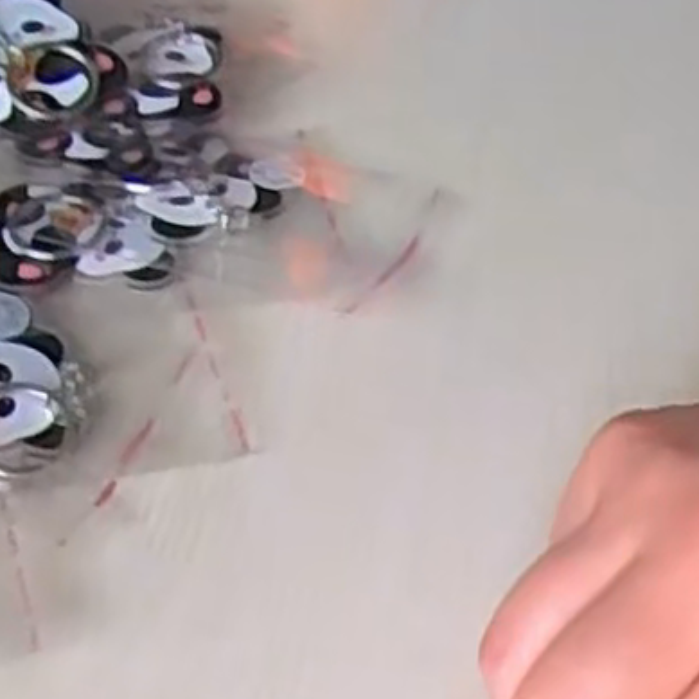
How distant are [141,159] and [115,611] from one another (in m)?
0.13

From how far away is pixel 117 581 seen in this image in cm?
29.0

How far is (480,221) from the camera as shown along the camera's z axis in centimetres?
36.4

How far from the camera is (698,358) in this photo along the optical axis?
34.8 centimetres

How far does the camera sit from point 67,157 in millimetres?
364

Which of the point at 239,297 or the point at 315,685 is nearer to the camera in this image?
the point at 315,685

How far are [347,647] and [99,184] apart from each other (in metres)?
0.14

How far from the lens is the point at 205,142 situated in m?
0.37

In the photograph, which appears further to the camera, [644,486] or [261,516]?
[261,516]

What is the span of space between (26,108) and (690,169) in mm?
191

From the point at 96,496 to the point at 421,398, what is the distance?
8.1 centimetres

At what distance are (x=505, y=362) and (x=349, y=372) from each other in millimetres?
41

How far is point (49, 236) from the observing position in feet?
1.15

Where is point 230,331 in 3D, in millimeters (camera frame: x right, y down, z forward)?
(-29, -4, 332)

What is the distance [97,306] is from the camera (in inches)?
13.28

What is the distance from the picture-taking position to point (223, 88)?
386 mm

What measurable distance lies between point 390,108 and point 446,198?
4.2 centimetres

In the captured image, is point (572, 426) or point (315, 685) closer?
point (315, 685)

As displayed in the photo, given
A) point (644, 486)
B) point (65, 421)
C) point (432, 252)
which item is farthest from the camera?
point (432, 252)

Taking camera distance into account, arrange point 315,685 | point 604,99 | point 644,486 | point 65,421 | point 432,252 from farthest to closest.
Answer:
point 604,99, point 432,252, point 65,421, point 315,685, point 644,486

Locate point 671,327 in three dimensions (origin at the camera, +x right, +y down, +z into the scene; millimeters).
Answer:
(85, -6, 353)

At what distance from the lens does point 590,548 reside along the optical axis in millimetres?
238

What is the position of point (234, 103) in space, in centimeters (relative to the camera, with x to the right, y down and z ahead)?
(-3.3, -7.0, 38.3)
